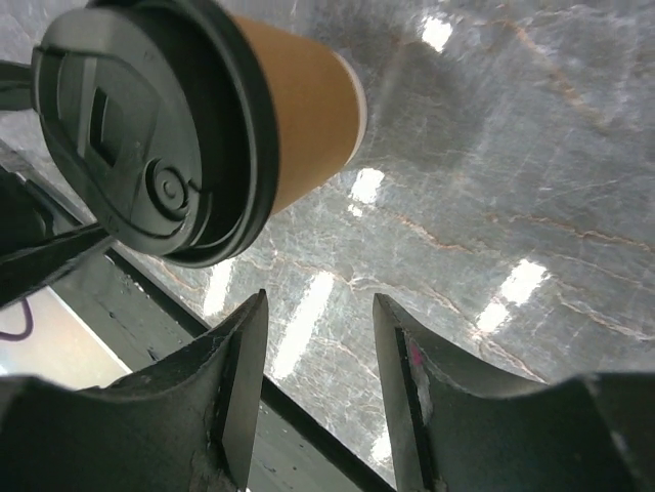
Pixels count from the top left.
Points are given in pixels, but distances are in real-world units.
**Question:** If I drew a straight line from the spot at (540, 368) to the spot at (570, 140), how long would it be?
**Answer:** Around 0.101 meters, point to point.

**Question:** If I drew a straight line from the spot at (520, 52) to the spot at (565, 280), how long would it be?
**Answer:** Around 0.090 meters, point to point.

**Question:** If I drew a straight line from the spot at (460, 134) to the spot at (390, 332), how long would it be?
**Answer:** Around 0.096 meters, point to point.

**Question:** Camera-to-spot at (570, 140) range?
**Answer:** Its depth is about 0.145 meters.

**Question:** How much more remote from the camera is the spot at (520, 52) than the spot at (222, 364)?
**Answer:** I'd say 0.058 meters.

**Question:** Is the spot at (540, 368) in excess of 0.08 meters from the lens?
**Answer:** Yes

